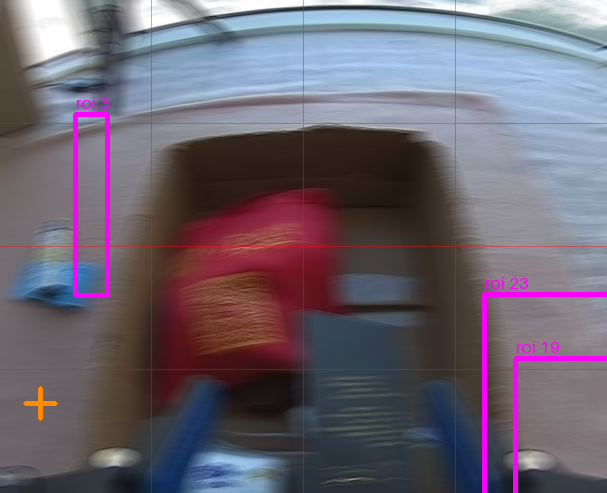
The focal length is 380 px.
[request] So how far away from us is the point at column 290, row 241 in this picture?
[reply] Maybe 19.3cm.
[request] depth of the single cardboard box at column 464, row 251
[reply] Close to 17.8cm.
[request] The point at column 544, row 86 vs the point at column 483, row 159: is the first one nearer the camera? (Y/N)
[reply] N
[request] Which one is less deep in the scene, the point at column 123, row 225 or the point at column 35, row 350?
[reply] Pretty sure it's the point at column 35, row 350.
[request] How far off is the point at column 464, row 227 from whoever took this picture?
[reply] The point at column 464, row 227 sits about 18.1cm away.
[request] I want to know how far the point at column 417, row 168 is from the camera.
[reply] That's 24.0cm.
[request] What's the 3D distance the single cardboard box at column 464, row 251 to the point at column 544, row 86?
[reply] Close to 38.3cm.
